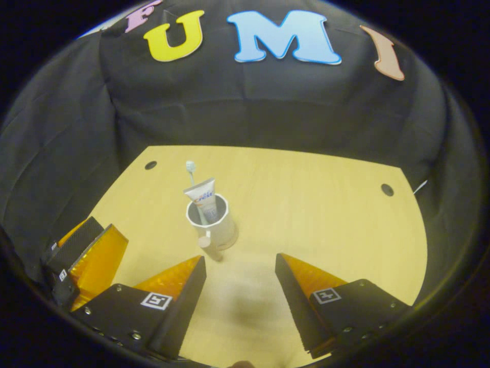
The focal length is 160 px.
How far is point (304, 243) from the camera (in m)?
0.314
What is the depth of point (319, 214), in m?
0.354
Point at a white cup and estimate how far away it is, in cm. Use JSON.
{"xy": [218, 234], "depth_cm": 28.5}
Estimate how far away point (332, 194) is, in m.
0.386
